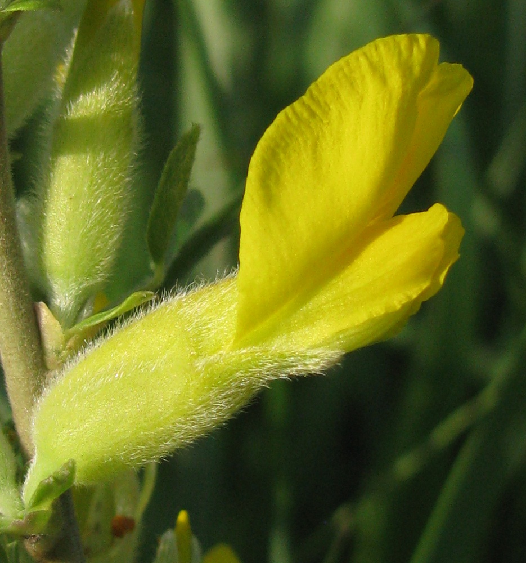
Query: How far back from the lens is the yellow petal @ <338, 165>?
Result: Approximately 0.057 m.
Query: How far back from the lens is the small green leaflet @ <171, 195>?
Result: Approximately 0.064 m.
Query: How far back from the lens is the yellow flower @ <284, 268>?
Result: Approximately 0.057 m.
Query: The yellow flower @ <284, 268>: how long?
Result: 0.029 m.
